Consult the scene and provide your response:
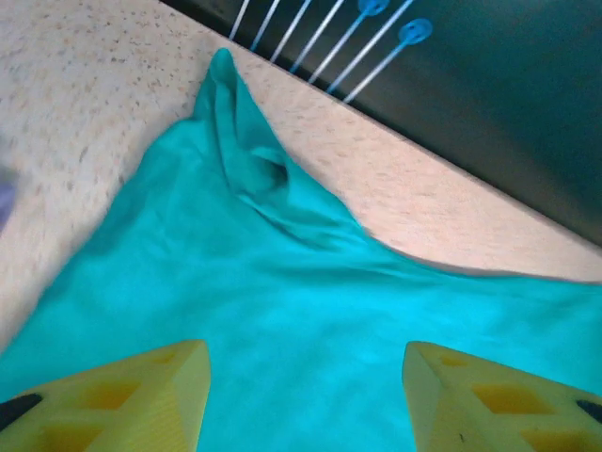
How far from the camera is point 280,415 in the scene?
22.8 cm

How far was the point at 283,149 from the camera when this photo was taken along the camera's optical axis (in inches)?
11.10

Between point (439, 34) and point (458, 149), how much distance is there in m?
0.127

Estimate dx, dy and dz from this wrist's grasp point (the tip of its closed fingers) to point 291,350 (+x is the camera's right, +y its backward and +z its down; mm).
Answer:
(-8, -148, 48)

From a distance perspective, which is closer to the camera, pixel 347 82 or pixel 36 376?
pixel 36 376

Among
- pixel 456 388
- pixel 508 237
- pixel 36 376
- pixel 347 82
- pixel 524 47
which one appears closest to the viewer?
pixel 456 388

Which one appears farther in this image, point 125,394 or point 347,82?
point 347,82

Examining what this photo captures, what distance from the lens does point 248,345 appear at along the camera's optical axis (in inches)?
9.04

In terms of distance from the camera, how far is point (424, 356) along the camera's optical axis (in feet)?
0.262

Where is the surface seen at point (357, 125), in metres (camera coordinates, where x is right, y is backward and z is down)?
(0.050, -0.323, -0.088)

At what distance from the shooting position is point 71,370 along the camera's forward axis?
0.186 meters

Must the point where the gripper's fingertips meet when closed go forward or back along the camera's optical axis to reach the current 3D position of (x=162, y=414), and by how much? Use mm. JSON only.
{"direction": "back", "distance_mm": 26}

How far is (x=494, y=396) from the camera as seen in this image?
72 millimetres

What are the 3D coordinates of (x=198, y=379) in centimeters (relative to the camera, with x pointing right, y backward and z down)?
(-2.4, -8.7, 3.7)

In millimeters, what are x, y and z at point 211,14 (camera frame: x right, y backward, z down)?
(-68, -275, -160)

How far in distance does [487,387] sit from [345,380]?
199 mm

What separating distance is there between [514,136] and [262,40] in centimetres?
23.0

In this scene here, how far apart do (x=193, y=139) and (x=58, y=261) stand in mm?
109

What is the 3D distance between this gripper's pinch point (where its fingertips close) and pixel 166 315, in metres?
0.144

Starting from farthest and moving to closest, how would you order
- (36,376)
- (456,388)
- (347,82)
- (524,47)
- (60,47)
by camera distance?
(347,82), (524,47), (60,47), (36,376), (456,388)

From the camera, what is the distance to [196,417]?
85 mm

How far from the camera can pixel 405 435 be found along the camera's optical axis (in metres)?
0.264

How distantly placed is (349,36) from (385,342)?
0.750ft

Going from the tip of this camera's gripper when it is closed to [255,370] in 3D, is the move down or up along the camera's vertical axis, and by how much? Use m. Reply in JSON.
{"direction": "down", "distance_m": 0.056}

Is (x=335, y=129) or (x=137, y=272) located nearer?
(x=137, y=272)

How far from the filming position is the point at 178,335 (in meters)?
0.212

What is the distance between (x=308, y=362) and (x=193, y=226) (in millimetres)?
117
